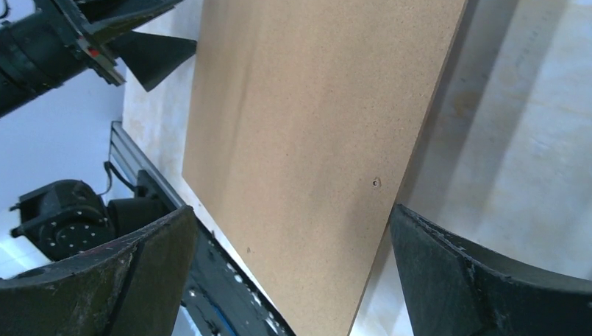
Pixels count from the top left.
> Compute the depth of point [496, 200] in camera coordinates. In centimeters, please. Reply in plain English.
The distance from the camera to point [496, 200] is 14.8 centimeters.
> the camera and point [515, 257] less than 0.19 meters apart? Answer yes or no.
Yes.
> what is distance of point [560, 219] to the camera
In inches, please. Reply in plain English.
Point [560, 219] has a depth from the camera of 5.1 inches.
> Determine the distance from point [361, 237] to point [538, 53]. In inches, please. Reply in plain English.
In the real scene, point [361, 237] and point [538, 53] are separated by 5.0 inches, point to point.
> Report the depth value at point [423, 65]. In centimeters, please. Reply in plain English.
Point [423, 65] appears at a camera distance of 16.1 centimeters.
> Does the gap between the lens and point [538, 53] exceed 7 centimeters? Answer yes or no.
Yes.
